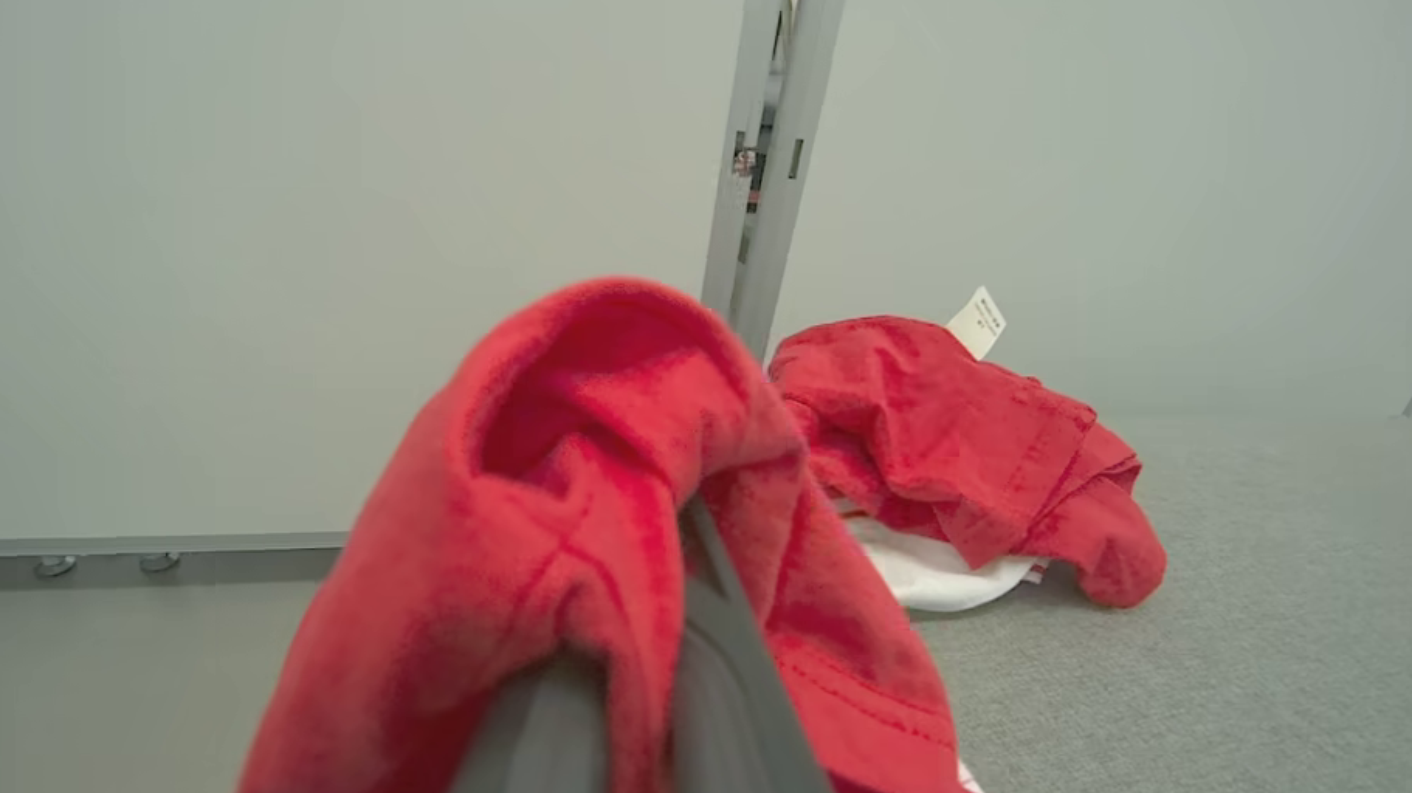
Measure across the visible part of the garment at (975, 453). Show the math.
Physical size ≈ 8.9 cm
Edge pixels: (930, 536), (1017, 376)
Size in the image = √((1017 − 930)² + (536 − 376)²) = 182 px
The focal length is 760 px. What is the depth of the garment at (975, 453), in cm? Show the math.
Depth = focal length × physical size / size in the image = 760 × 8.9 / 182 = 37.2 cm
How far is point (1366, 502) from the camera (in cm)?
44.1
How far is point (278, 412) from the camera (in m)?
0.718
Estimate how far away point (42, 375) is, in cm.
66.1
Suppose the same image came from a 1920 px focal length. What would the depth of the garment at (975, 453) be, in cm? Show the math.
Depth = focal length × physical size / size in the image = 1920 × 8.9 / 182 = 93.9 cm
